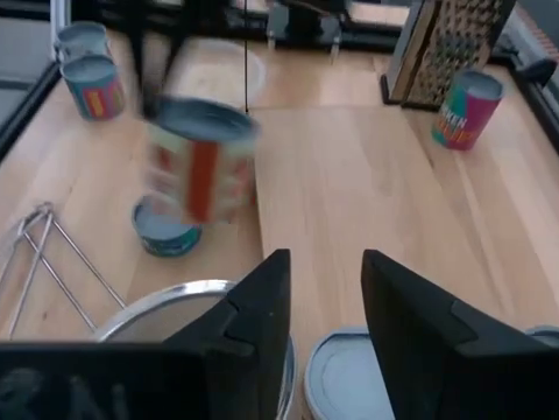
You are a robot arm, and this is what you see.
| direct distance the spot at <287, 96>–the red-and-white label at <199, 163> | 38cm |
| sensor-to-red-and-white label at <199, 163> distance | 21cm |
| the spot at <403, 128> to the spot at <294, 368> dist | 32cm |
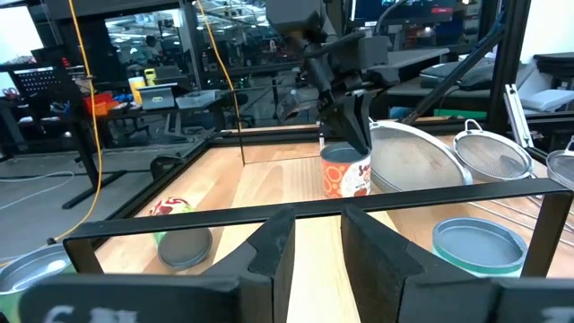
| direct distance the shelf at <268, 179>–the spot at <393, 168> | 22cm |
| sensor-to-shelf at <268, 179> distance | 54cm |
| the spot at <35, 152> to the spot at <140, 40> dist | 193cm |
